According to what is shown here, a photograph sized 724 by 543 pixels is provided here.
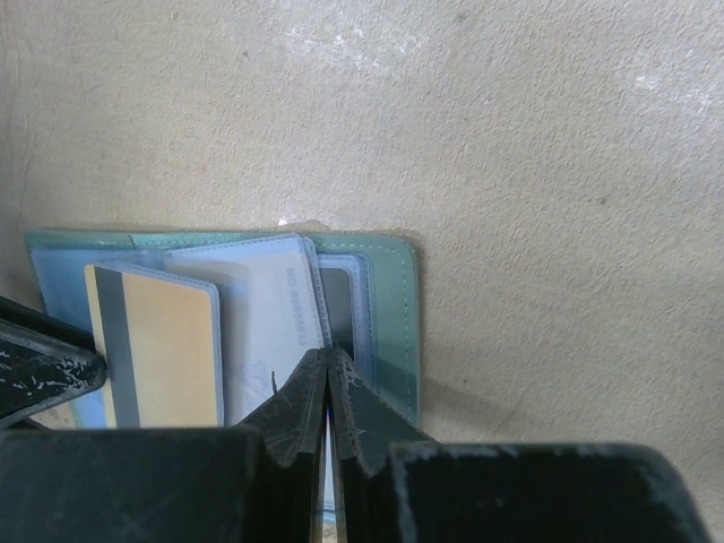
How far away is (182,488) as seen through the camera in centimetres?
3.0

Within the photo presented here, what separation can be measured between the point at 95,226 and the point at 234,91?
8.0 centimetres

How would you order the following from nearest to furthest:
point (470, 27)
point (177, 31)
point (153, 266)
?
point (470, 27) < point (177, 31) < point (153, 266)

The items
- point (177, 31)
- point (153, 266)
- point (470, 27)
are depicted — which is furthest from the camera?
point (153, 266)

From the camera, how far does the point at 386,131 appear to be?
0.134 m

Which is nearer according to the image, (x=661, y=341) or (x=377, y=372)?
(x=661, y=341)

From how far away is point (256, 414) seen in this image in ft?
0.291

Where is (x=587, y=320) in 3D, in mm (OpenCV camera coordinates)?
(59, 13, 132)

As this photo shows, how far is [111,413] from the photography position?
184mm

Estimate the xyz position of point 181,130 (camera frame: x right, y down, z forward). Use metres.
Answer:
(-0.058, -0.045, 0.155)

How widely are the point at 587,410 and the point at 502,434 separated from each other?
0.025 metres

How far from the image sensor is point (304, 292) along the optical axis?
0.151 meters

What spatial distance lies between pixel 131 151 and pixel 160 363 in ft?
0.245

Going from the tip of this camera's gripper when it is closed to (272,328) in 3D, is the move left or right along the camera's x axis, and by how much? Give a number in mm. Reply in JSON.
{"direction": "left", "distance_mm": 20}

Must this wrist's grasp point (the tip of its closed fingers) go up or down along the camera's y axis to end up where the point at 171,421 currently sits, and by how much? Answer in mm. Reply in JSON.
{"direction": "down", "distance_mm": 28}

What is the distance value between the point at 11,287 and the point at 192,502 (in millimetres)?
228

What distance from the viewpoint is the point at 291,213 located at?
0.151 meters

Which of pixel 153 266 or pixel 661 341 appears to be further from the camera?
pixel 153 266

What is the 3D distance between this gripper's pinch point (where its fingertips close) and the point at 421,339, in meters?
0.029

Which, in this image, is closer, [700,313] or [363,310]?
[700,313]

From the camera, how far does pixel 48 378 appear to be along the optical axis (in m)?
0.160

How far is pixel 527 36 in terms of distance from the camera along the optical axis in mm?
117

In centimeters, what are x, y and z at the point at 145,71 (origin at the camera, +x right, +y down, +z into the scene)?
(-6.9, -6.4, 15.3)

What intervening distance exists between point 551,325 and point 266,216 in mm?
90

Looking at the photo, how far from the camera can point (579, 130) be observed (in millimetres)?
120

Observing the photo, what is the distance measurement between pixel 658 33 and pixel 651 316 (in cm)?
6.6

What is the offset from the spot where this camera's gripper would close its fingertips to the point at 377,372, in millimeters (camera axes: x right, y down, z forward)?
(14, 3, 7)
